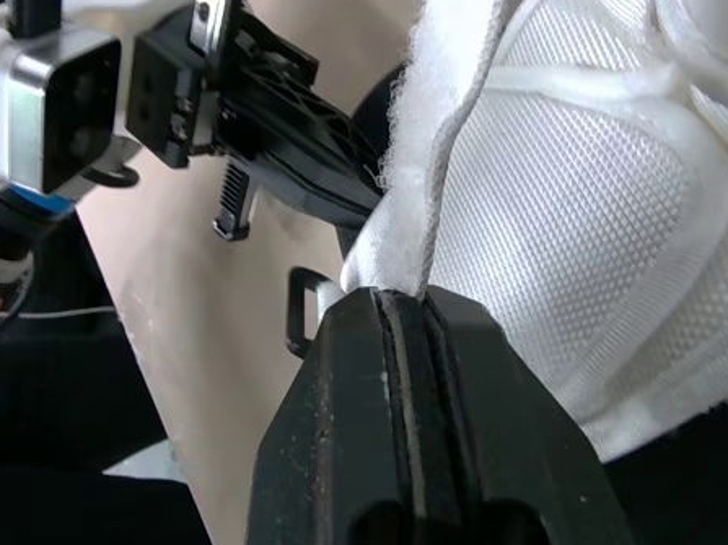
**How far away from the viewer does the point at (188, 72) sit? A rough figure will do.**
19 cm

**Taking depth into account, what's the distance between the point at (188, 72) and the point at (70, 44)? A rough figure will do.**
3 cm

**Which of the point at (507, 361) and the point at (377, 269) is at the greater distance from the camera?**
the point at (377, 269)

**Compute the depth of the point at (178, 332) in camera coordinates. A rough figure will do.**
34 cm

